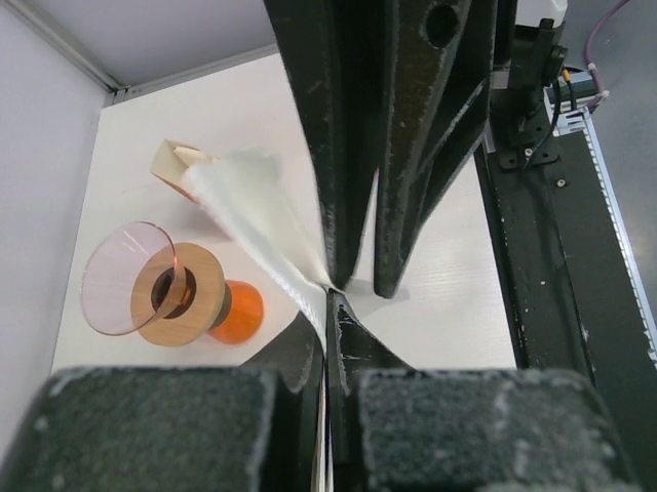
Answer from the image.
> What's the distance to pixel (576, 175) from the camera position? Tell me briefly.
19.3 inches from the camera.
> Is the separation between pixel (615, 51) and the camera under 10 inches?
No
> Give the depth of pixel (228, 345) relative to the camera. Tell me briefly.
Looks like 22.2 inches.
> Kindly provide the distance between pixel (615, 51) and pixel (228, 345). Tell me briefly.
About 25.9 inches apart.
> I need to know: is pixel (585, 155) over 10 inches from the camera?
Yes
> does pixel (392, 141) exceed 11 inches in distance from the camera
No
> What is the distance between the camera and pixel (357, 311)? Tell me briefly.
Roughly 20.6 inches from the viewpoint.
